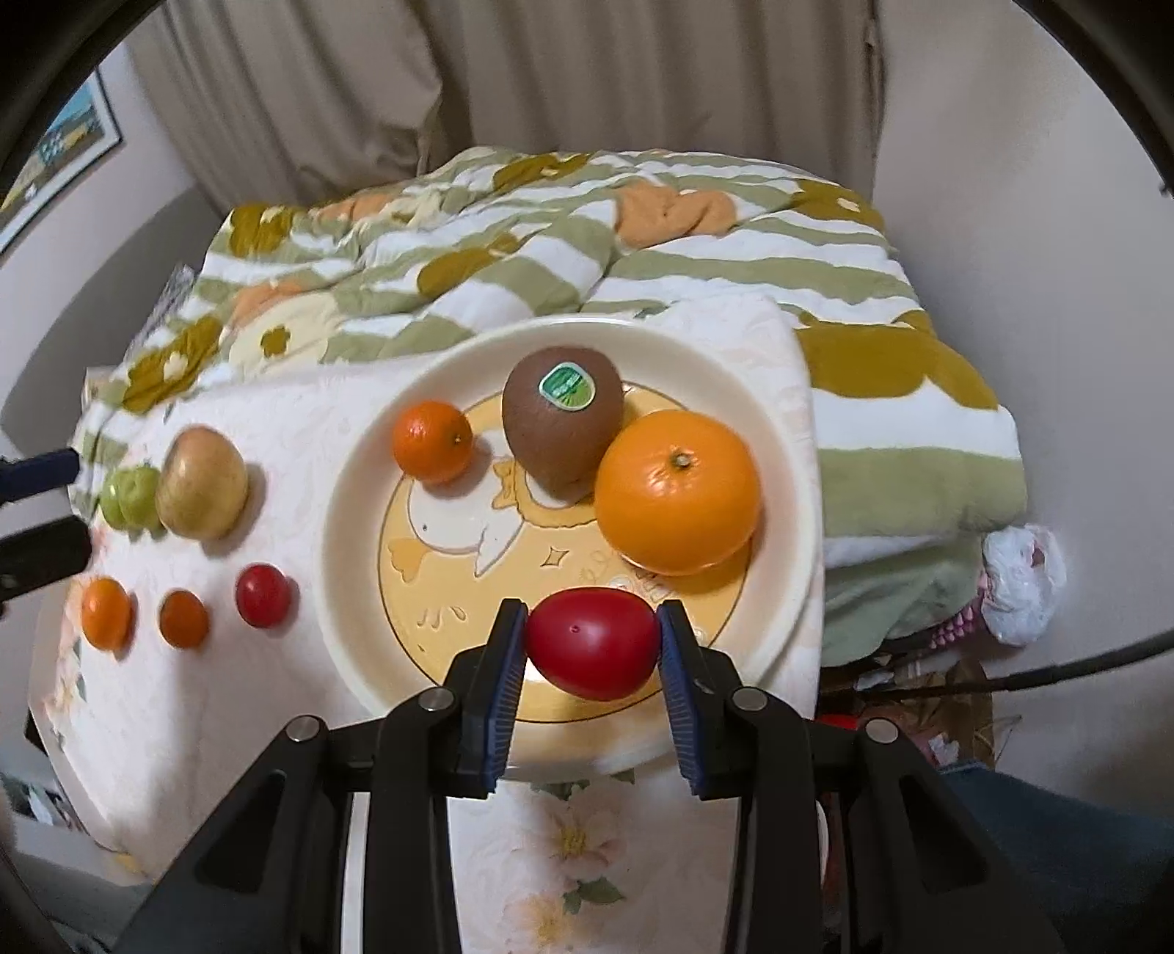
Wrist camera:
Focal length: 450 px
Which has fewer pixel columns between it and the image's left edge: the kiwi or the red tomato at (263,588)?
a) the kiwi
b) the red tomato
b
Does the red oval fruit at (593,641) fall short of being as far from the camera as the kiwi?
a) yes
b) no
a
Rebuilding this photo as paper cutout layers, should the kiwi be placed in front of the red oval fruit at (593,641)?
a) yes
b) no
b
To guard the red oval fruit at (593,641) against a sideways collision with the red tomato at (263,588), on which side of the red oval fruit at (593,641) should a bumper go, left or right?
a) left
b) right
a
